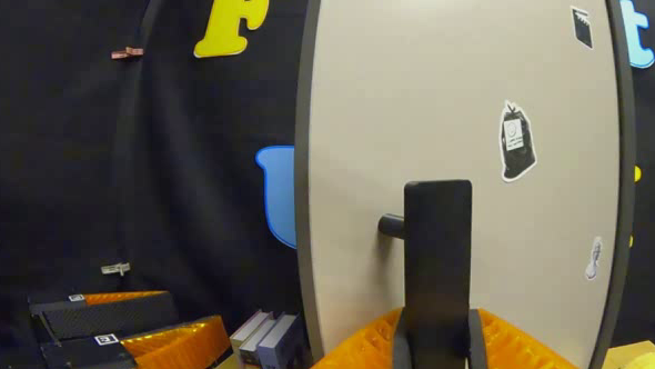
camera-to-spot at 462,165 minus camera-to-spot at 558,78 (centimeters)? -4.2
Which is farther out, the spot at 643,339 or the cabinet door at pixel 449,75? spot at 643,339
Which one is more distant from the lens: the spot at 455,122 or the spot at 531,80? spot at 531,80
